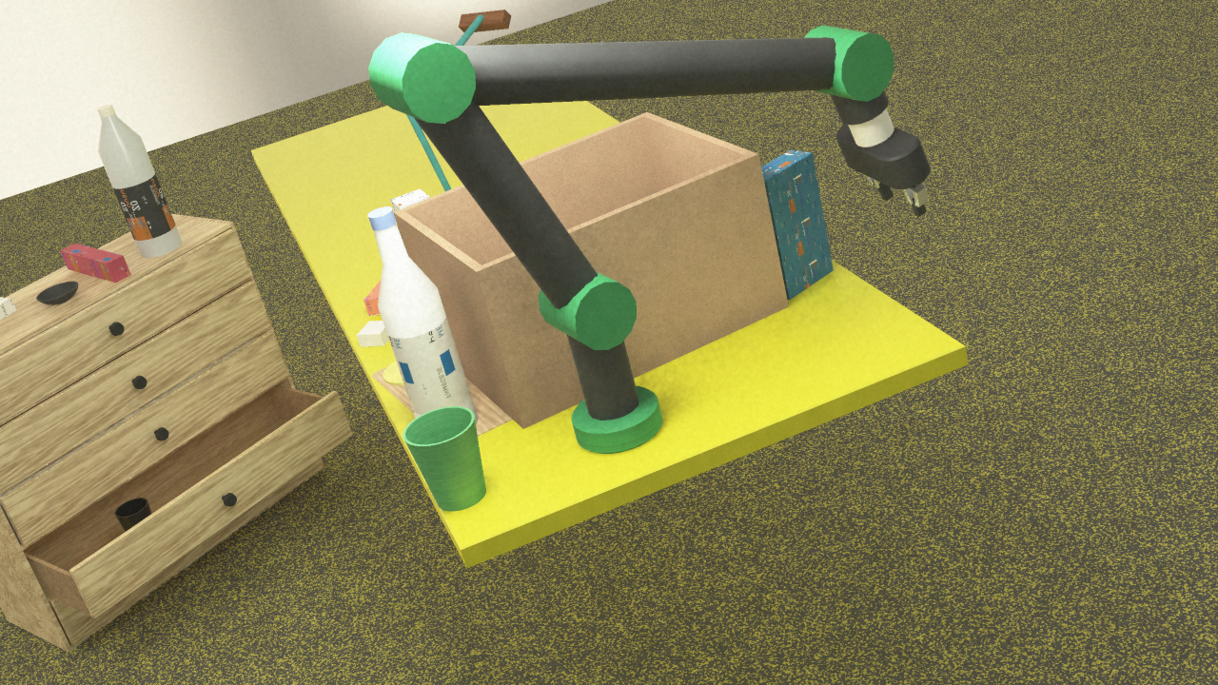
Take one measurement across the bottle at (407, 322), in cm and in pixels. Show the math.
Physical size ≈ 7.4 cm
Edges: (386, 329), (444, 310)
Size in pixels = √((444 − 386)² + (329 − 310)²) = 61 px
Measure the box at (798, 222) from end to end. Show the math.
Physical size ≈ 18.4 cm
Edges: (785, 153), (811, 285)
Size in pixels = √((811 − 785)² + (285 − 153)²) = 135 px
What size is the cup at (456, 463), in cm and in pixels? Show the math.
Physical size ≈ 12.0 cm
Edges: (431, 411), (476, 502)
Size in pixels = √((476 − 431)² + (502 − 411)²) = 102 px
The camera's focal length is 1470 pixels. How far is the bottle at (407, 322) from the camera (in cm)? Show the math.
Distance = focal length × physical size / size in pixels = 1470 × 7.4 / 61 = 178.3 cm
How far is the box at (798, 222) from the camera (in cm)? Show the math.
Distance = focal length × physical size / size in pixels = 1470 × 18.4 / 135 = 200.4 cm
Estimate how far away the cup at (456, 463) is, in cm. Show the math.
Distance = focal length × physical size / size in pixels = 1470 × 12.0 / 102 = 172.9 cm
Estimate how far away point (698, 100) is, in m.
5.07
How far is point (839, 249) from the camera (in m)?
3.75
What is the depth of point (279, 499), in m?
3.27
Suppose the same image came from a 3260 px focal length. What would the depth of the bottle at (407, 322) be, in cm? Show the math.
Distance = focal length × physical size / size in pixels = 3260 × 7.4 / 61 = 395.5 cm
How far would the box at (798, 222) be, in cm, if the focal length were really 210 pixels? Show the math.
Distance = focal length × physical size / size in pixels = 210 × 18.4 / 135 = 28.6 cm
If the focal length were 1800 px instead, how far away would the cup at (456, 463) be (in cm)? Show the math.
Distance = focal length × physical size / size in pixels = 1800 × 12.0 / 102 = 211.8 cm
